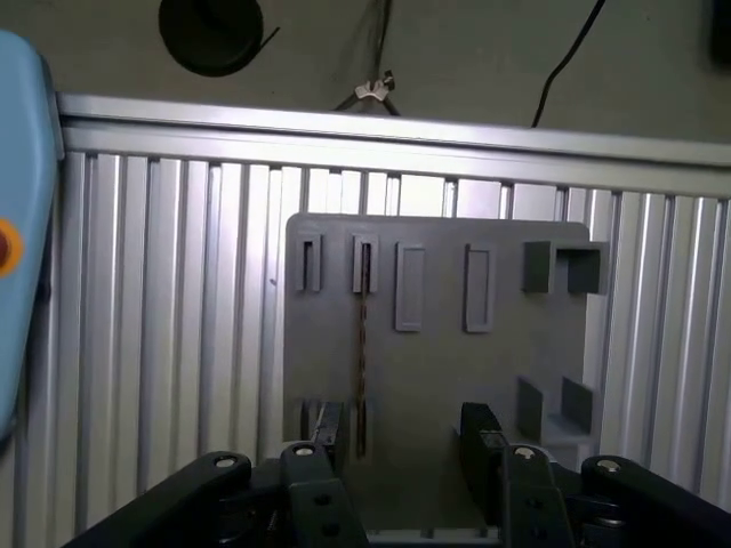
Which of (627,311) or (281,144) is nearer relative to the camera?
(281,144)

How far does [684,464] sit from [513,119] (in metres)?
0.94

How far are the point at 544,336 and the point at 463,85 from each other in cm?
93.7

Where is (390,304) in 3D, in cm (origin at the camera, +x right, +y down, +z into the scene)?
(1.6, 1.7, 30.0)

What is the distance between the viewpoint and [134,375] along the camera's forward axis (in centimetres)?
30.0

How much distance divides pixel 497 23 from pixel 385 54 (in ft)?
0.94

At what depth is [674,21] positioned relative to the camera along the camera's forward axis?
111.6cm

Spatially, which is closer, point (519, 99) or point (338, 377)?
point (338, 377)

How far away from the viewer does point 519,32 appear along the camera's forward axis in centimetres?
109.1

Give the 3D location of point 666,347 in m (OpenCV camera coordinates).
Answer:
(0.217, 0.050, 0.323)

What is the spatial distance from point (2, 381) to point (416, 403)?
25.4 cm

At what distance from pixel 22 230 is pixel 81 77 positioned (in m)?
1.01

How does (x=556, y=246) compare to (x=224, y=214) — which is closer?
(x=556, y=246)

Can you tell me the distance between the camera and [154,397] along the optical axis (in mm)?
302

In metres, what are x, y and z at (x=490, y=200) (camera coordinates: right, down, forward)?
(0.085, -0.054, 0.309)

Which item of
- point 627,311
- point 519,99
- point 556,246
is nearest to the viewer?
point 556,246

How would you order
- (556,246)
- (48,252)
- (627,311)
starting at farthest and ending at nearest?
(627,311) > (48,252) > (556,246)

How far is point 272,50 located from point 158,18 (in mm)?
266

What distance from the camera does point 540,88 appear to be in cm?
110.2

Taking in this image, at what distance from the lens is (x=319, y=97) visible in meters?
1.07

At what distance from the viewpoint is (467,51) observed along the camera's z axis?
1.09 m

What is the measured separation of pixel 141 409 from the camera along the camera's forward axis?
30.2 centimetres

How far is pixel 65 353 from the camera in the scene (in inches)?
11.65
